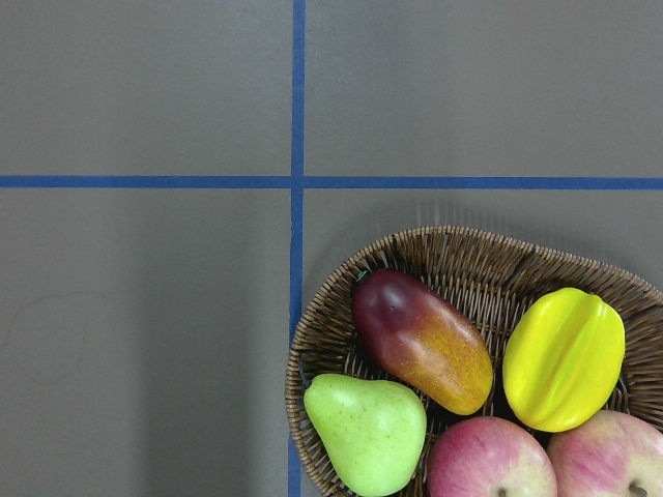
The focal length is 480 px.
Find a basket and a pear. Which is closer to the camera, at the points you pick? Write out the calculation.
Basket: pixel (491, 274), depth ≈ 37.1 cm
Pear: pixel (369, 421), depth ≈ 31.3 cm
Depths: 31.3 < 37.1
Closer to the camera: pear
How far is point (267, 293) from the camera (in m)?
0.388
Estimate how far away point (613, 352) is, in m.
0.320
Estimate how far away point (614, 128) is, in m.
0.400
